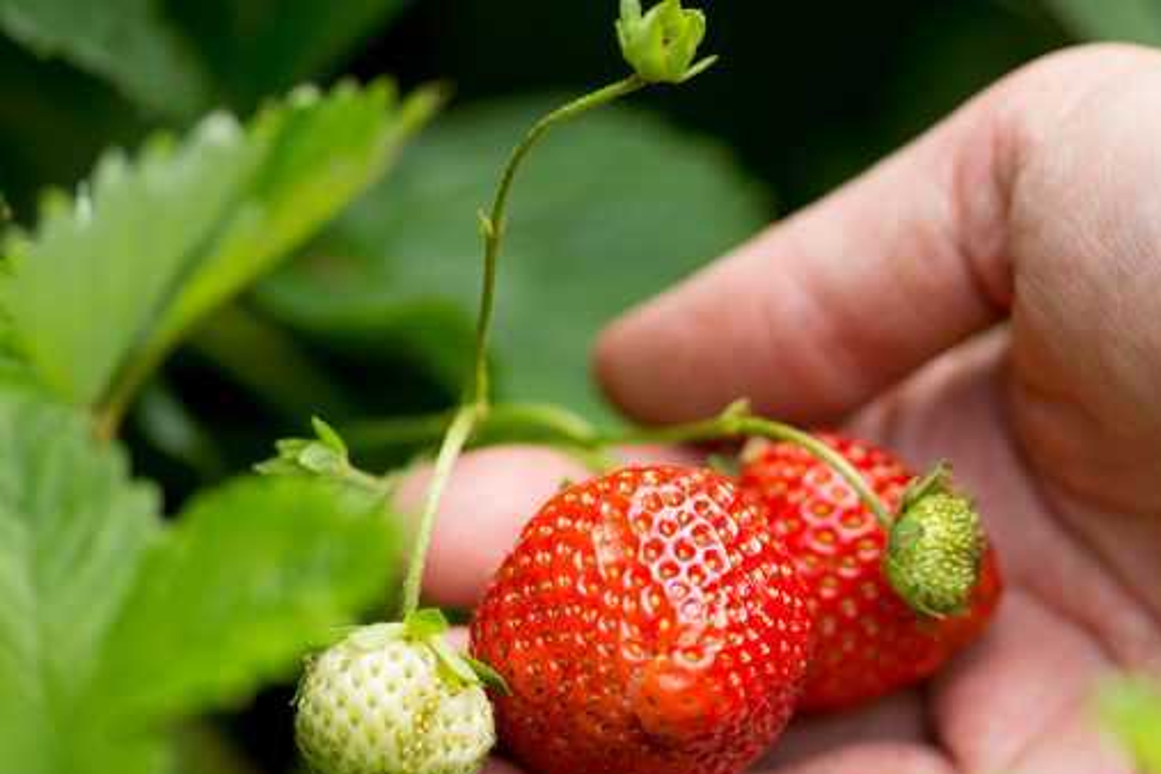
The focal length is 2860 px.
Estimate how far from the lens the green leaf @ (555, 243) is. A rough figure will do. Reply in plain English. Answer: The picture puts the green leaf @ (555, 243) at a depth of 0.40m.
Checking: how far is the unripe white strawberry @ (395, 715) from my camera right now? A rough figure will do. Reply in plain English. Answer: The unripe white strawberry @ (395, 715) has a depth from the camera of 0.27m.
